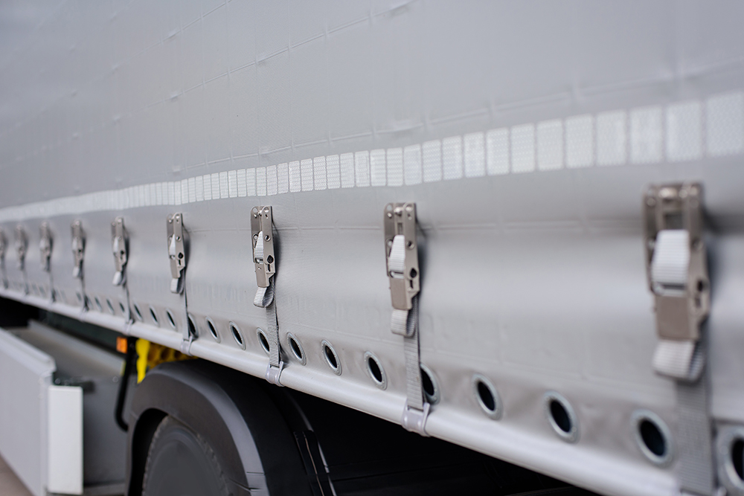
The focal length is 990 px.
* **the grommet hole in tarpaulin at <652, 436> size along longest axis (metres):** 0.055
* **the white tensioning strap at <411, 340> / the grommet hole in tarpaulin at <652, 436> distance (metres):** 0.285
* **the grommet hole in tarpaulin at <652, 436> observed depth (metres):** 0.934
